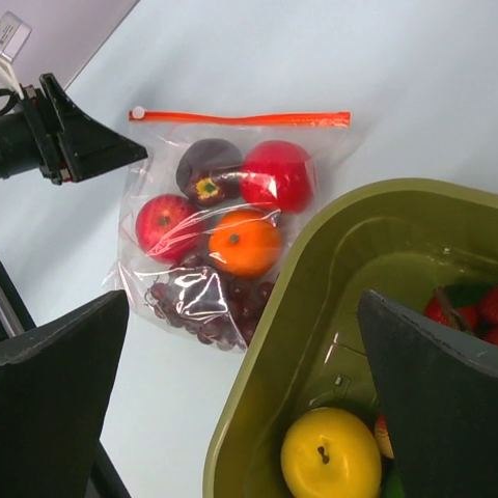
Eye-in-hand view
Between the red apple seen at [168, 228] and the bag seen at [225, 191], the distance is seventy-five millimetres.
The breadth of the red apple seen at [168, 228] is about seventy-five millimetres.
